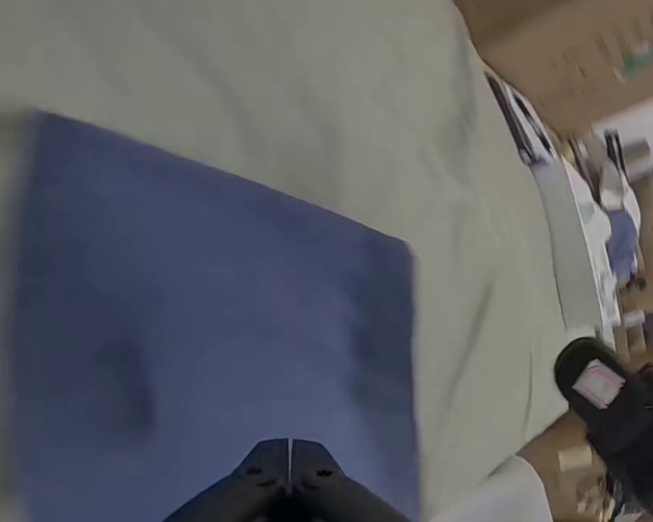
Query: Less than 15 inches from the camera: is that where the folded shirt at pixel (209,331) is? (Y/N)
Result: Y.
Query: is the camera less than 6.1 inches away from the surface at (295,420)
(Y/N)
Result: N.
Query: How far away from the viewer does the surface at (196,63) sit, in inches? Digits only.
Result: 9.7
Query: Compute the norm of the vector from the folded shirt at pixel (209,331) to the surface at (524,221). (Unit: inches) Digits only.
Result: 21.1
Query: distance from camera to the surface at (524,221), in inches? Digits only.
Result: 24.0
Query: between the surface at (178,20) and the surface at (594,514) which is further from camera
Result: surface at (594,514)
